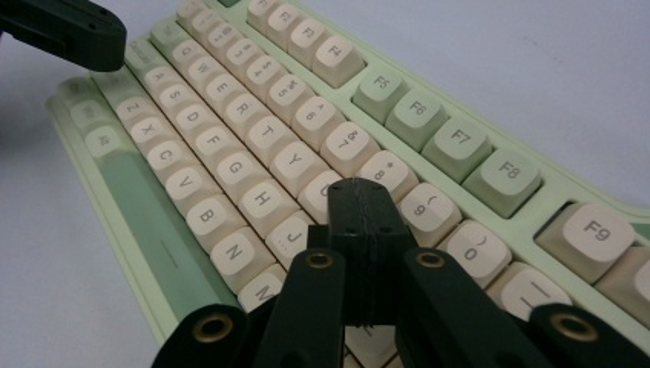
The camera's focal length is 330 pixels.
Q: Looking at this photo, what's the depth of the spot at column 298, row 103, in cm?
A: About 14.0 cm.
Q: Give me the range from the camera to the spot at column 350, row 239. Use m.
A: Estimated at 0.075 m.
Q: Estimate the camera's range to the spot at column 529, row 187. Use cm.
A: 10.5 cm from the camera.
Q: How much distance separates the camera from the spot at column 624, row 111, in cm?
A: Its depth is about 15.5 cm.
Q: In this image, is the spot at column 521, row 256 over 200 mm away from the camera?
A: No
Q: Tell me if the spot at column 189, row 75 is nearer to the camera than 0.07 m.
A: No
